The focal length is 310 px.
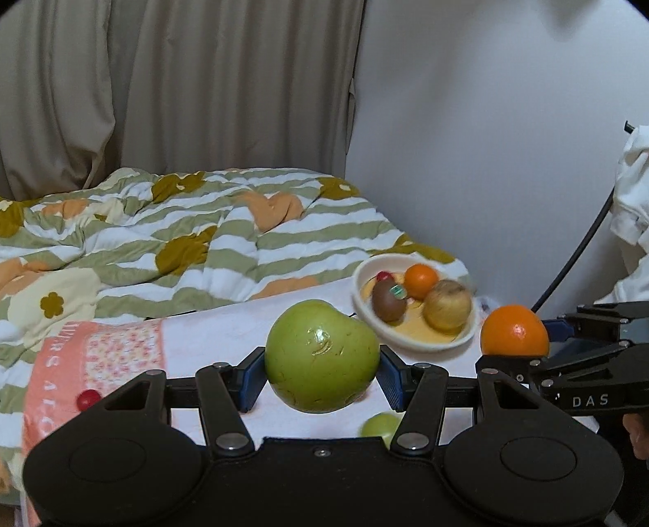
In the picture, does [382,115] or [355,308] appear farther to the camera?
[382,115]

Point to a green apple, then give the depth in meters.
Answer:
(322, 357), 0.119 meters

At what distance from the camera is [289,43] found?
1127mm

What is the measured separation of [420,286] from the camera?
0.45m

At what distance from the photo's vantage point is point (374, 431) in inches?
9.70

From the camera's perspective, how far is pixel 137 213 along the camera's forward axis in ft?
2.98

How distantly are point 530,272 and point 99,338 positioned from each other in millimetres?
1021

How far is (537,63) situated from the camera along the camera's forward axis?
0.57 m

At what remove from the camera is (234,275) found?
683 mm

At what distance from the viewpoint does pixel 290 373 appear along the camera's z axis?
12.0 centimetres

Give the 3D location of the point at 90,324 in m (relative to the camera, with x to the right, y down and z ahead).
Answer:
(-0.349, 0.083, 0.353)

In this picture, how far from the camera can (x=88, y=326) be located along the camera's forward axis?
34.5 cm

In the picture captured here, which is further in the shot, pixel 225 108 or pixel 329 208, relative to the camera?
pixel 225 108

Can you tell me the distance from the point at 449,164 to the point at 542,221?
0.39 m

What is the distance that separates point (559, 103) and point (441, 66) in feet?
1.51

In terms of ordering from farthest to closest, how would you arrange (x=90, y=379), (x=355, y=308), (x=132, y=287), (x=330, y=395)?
(x=132, y=287) > (x=355, y=308) > (x=90, y=379) > (x=330, y=395)

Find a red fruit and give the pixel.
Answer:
(88,399)

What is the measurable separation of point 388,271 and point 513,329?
0.34 meters

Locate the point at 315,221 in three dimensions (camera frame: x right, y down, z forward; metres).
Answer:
(-0.028, -0.136, 1.001)
